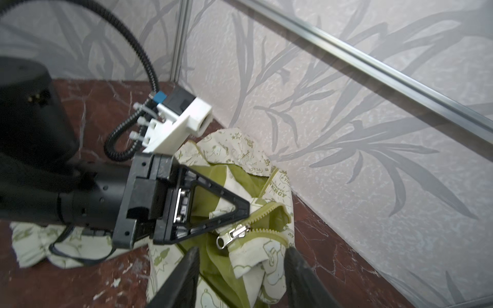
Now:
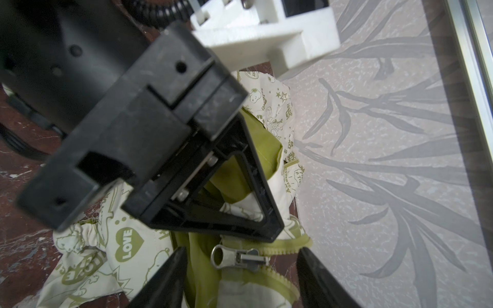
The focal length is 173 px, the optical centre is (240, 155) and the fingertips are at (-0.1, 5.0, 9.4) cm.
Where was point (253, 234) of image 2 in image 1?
[234, 217]
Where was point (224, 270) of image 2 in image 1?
[228, 247]
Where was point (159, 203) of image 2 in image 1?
[169, 229]
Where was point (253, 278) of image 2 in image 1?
[245, 239]
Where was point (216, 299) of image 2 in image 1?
[232, 264]
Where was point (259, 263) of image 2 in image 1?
[245, 231]
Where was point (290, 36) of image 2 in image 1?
[186, 120]
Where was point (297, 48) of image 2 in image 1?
[192, 121]
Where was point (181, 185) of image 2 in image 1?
[175, 214]
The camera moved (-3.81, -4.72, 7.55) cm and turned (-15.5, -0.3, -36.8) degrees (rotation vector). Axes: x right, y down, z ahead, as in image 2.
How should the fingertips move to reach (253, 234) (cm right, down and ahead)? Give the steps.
Same point in image 1: (234, 217)
Lens distortion: small
Corrected for the turn = (234, 217) rotated by (15.5, 0.3, 36.8) degrees = (215, 156)
Disparity in y = 156 − 234 = -78 px
Pixels from centre = 156 − 155 = 1 px
Depth = (focal length × move down − pixels from centre × move ahead) / disparity = (173 × (-4.72) − 1 × 7.55) / (-78) = (-816.56 − 7.55) / (-78) = -824.11 / (-78) = 10.6 cm
Right of the camera ≈ 0.8 cm
Down from the camera ≈ 4.5 cm
Offset = (right, down, depth) − fingertips = (0.8, 4.5, 10.6) − (-0.1, 5.0, 9.4) = (0.9, -0.5, 1.2) cm
Between the fingers? maybe
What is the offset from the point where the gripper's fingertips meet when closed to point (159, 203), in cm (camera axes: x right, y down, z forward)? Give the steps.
Same point in image 1: (169, 229)
Lens distortion: small
Corrected for the turn = (169, 229) rotated by (15.5, 0.3, 36.8) degrees = (158, 128)
Disparity in y = 128 − 203 = -75 px
Pixels from centre = 128 − 155 = -27 px
Depth = (focal length × move down − pixels from centre × move ahead) / disparity = (173 × (-4.72) − (-27) × 7.55) / (-75) = (-816.56 − (-203.85)) / (-75) = -612.71 / (-75) = 8.2 cm
Right of the camera ≈ -3.8 cm
Down from the camera ≈ 2.1 cm
Offset = (right, down, depth) − fingertips = (-3.8, 2.1, 8.2) − (-0.1, 5.0, 9.4) = (-3.7, -2.9, -1.2) cm
Between the fingers? no
